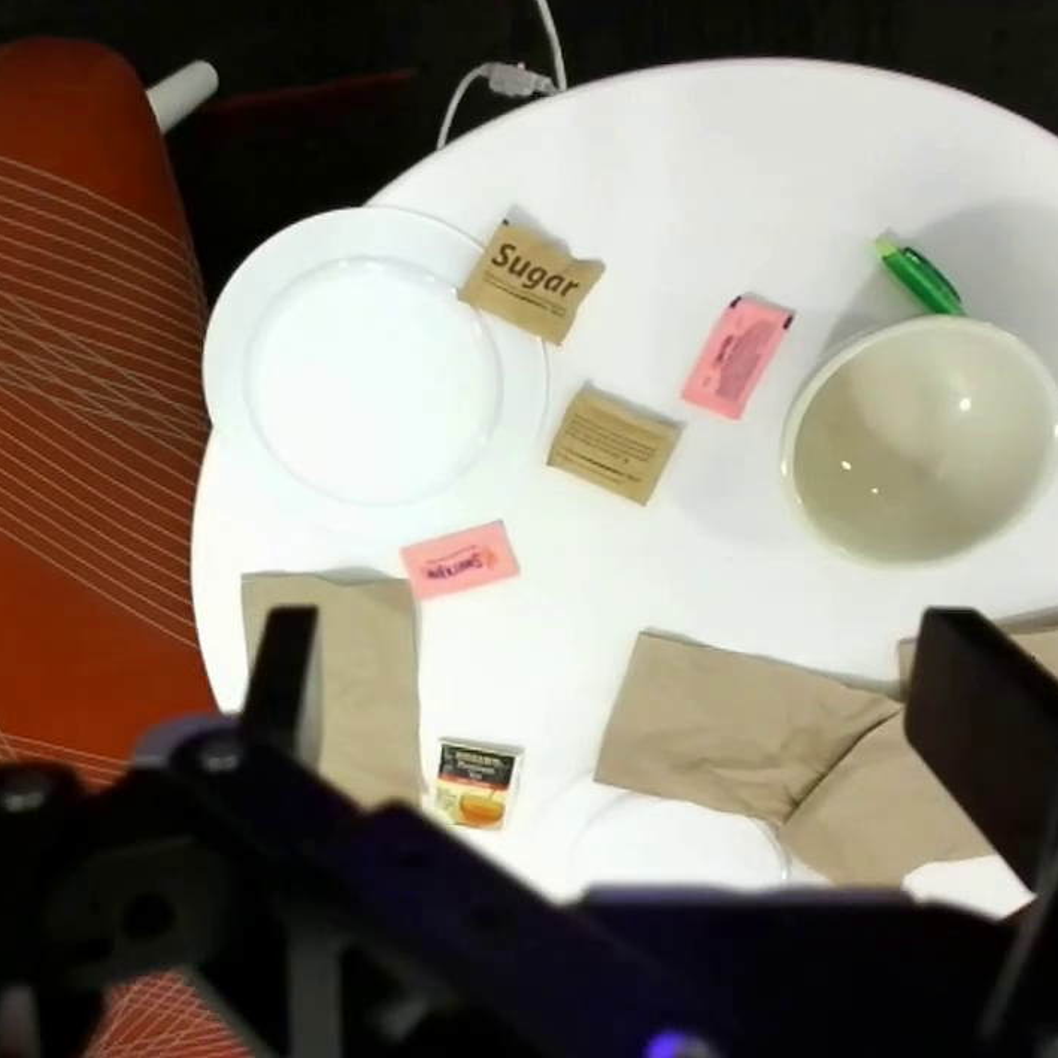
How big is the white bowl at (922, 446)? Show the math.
Physical size ≈ 12.1 cm
Opposite edges: (872, 335), (977, 544)
Size in the image = sqrt((977 - 872)^2 + (544 - 335)^2) = 234 px
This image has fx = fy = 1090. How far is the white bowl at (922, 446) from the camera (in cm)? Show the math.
Depth = focal length * physical size / size in the image = 1090 * 12.1 / 234 = 56.4 cm
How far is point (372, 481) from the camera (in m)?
0.609
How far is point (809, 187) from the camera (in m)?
0.540
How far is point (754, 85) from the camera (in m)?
0.516
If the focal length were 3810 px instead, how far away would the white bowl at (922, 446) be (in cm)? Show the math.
Depth = focal length * physical size / size in the image = 3810 * 12.1 / 234 = 197.0 cm
